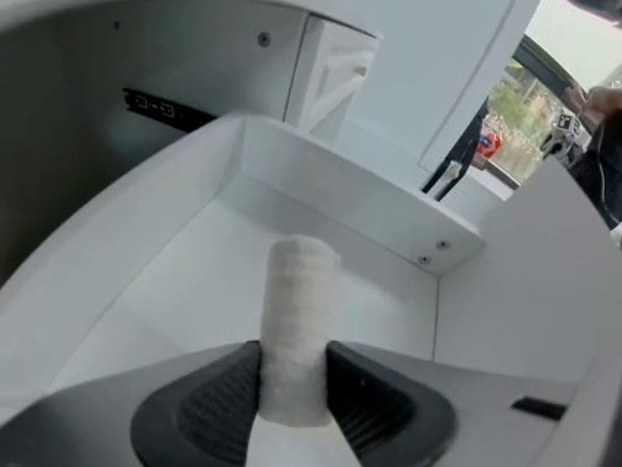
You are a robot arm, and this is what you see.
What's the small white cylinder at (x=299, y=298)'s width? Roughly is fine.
34 mm

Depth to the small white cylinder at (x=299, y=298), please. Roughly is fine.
106 mm

